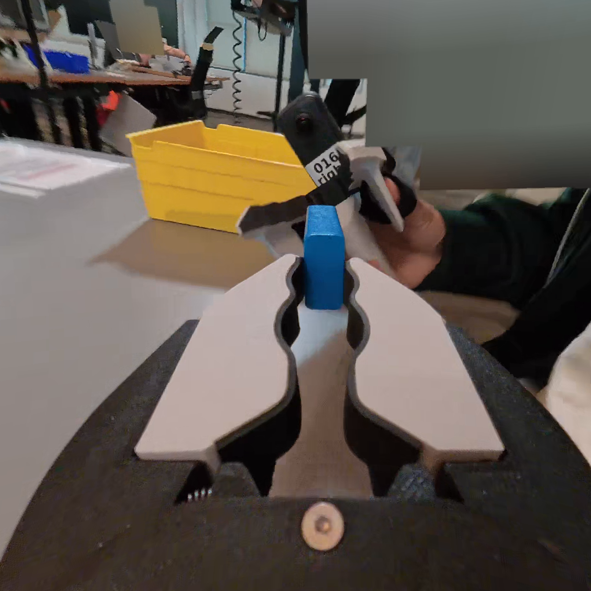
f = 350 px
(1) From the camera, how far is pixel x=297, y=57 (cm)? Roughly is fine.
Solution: 166
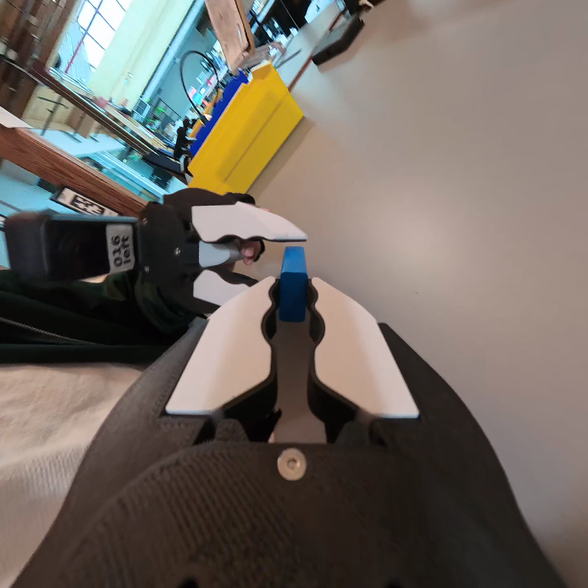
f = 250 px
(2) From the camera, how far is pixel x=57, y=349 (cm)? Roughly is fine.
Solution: 26
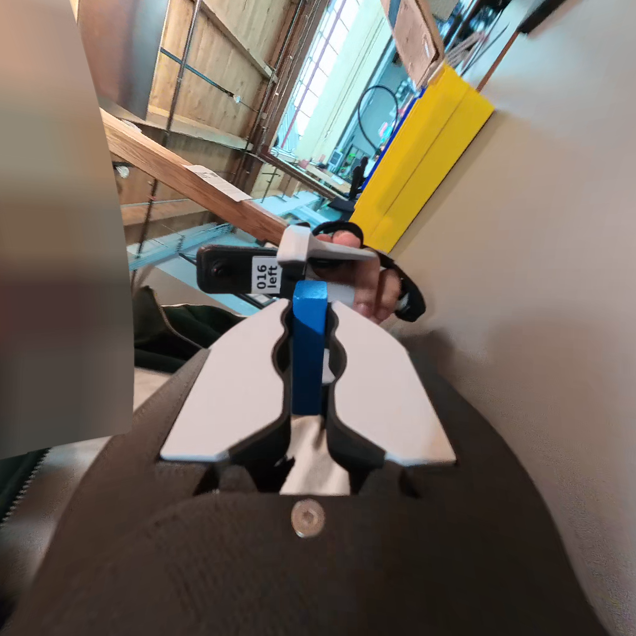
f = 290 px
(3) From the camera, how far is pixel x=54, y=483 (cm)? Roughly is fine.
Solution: 19
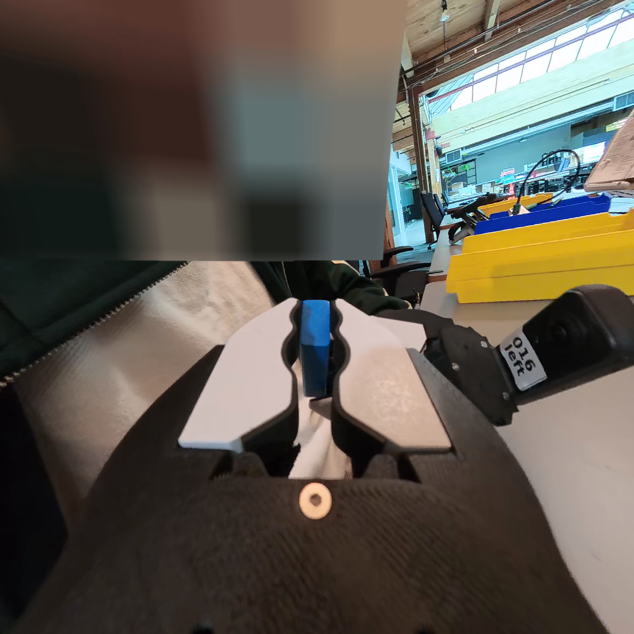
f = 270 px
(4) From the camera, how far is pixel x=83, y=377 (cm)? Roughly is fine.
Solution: 14
